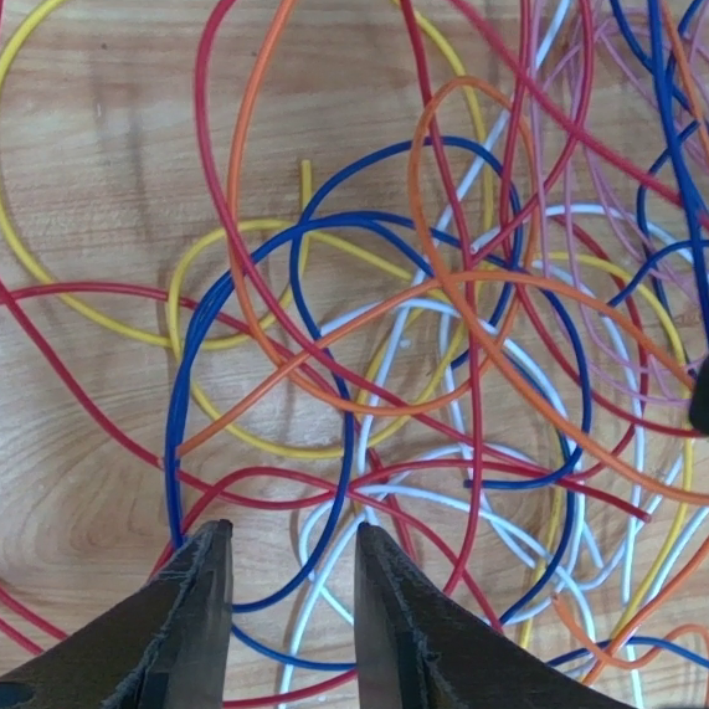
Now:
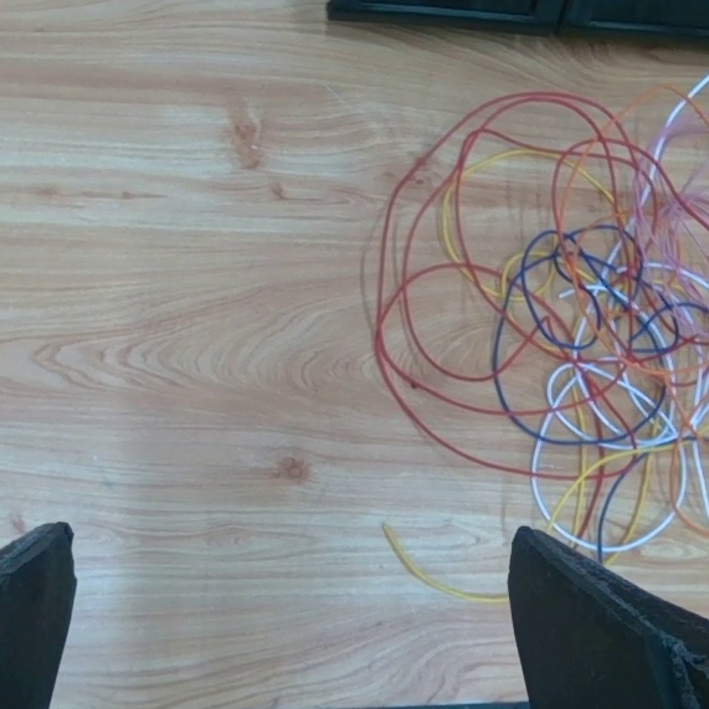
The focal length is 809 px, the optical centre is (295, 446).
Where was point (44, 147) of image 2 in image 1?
out of view
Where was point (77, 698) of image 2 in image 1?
out of view
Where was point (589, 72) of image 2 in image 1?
out of view
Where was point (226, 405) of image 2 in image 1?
out of view
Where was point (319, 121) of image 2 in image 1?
out of view
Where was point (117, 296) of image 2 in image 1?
out of view
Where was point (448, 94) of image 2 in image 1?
out of view
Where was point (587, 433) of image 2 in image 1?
hidden
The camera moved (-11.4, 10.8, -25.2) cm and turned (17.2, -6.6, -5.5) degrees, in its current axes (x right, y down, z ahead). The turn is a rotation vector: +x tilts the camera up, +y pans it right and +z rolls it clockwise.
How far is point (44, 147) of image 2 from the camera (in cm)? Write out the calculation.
Same point in image 1: out of view, so can't triangulate
Depth by eye ≈ 39.5 cm
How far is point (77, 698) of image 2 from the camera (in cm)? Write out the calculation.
Same point in image 1: out of view, so can't triangulate
Depth by eye ≈ 36.9 cm
